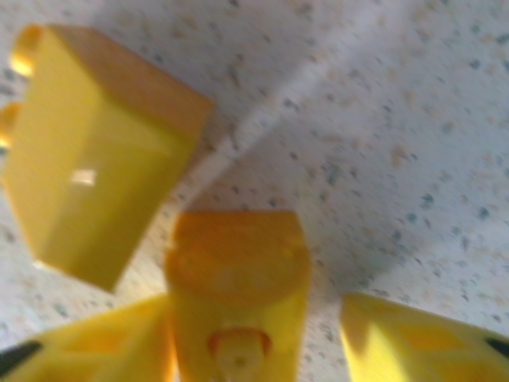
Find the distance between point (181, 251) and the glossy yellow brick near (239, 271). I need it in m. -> 0.014
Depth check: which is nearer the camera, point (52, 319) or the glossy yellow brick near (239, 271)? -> glossy yellow brick near (239, 271)
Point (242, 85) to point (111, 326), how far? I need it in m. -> 0.062
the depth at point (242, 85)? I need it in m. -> 0.069
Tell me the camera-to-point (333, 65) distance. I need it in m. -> 0.068
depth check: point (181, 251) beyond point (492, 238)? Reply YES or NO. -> NO
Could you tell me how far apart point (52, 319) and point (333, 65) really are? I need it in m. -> 0.109
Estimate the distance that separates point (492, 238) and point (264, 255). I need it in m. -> 0.072
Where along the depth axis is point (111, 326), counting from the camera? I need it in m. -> 0.071
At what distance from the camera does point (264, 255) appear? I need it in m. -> 0.068
